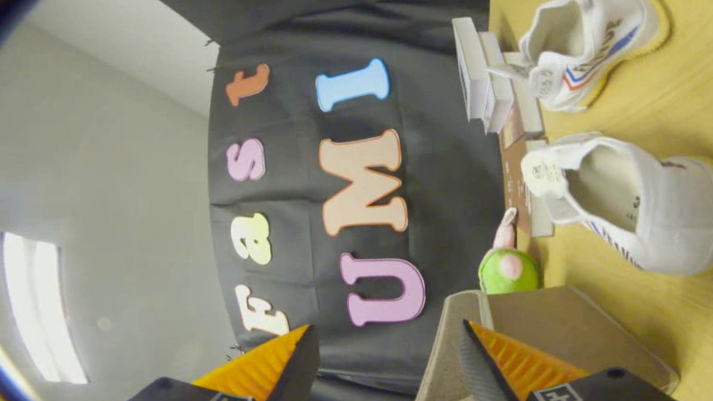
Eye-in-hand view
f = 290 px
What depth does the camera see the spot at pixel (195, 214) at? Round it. 2.35 m from the camera.
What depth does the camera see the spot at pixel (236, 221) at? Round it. 1.36 m from the camera.
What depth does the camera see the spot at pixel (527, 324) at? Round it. 0.21 m from the camera.
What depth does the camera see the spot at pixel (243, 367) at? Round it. 0.09 m from the camera.
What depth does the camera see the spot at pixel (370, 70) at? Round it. 1.04 m from the camera.
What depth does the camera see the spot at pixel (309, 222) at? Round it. 1.16 m from the camera.
